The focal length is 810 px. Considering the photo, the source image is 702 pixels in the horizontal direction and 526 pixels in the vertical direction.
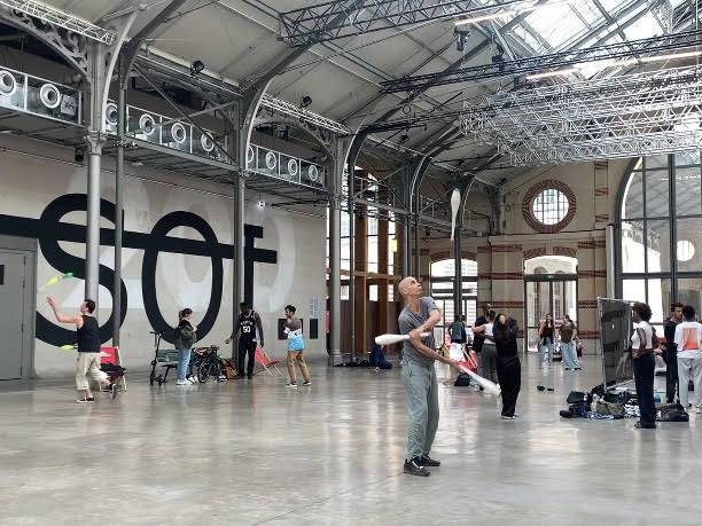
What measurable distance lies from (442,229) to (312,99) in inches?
460

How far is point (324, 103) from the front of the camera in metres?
22.3

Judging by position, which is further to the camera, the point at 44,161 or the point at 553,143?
the point at 553,143

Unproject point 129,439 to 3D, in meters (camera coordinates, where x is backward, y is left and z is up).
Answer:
(-8.41, 2.30, -1.83)

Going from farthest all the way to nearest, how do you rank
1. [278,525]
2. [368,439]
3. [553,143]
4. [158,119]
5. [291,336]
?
[553,143], [158,119], [291,336], [368,439], [278,525]

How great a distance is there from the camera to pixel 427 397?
22.1 feet

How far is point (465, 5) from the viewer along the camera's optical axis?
19.5m

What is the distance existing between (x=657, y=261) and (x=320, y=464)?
27.2 m

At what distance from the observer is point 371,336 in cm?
2990

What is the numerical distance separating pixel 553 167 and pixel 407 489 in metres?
28.9

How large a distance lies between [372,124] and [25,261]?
11015mm

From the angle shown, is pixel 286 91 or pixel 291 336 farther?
pixel 286 91

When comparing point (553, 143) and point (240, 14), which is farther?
point (553, 143)

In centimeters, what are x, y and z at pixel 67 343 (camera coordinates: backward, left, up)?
(-1776, 622, -176)

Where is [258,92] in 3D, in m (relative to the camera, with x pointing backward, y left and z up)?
(-19.45, 2.21, 4.09)

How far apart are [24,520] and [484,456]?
13.4 ft

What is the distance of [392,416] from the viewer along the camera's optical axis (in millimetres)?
10685

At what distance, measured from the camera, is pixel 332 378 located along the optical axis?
17.5 metres

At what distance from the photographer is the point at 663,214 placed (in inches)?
1230

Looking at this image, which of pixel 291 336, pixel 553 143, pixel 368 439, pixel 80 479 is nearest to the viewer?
pixel 80 479

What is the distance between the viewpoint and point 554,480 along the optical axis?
20.8 feet

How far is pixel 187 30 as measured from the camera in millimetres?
17219

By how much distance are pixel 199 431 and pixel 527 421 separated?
4107 mm
